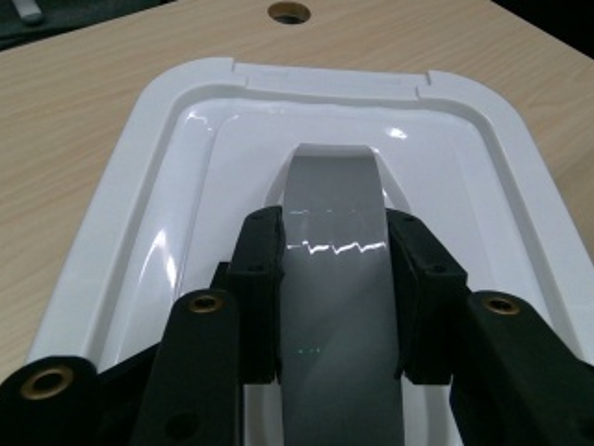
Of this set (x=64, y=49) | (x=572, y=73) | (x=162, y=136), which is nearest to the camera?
(x=162, y=136)

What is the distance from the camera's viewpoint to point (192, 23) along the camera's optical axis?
436 mm

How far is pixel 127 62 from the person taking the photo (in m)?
0.389

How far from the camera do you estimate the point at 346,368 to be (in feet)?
0.280

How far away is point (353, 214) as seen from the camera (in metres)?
0.098

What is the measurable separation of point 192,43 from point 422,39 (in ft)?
0.836

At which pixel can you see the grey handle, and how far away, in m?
[335, 199], 0.102 m

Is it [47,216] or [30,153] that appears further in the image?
[30,153]

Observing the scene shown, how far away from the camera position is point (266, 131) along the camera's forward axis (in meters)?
0.176

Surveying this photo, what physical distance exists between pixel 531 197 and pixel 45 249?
28.8 centimetres

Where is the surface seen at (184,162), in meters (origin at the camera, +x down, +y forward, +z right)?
(-0.024, 0.162, -0.045)

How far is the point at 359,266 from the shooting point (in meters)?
0.091

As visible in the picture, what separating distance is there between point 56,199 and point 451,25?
46.2 cm

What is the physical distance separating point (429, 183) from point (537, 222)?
4.2cm

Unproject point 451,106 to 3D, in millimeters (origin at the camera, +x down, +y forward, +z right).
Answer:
(-54, 188, 73)

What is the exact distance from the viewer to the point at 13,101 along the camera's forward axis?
1.141 feet

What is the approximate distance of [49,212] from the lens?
0.288 meters

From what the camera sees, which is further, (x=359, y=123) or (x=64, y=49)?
(x=64, y=49)
